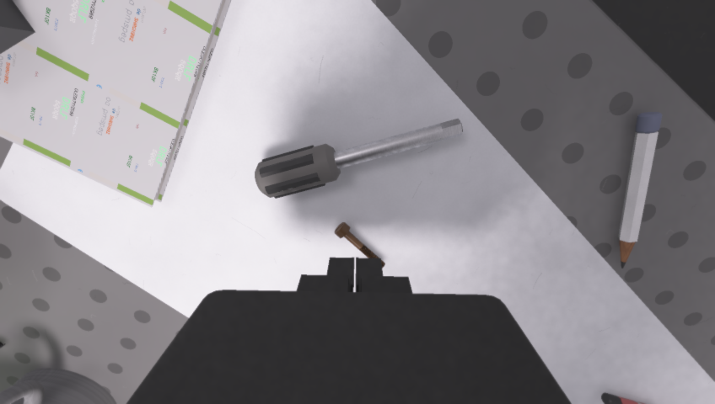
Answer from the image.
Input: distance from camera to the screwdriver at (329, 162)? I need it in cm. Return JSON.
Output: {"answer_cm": 15.1}
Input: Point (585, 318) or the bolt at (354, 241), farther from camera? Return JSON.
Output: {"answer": "point (585, 318)"}
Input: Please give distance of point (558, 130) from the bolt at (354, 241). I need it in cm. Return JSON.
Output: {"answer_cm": 13.1}
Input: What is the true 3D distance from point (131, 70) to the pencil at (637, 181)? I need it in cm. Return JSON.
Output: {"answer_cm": 27.4}
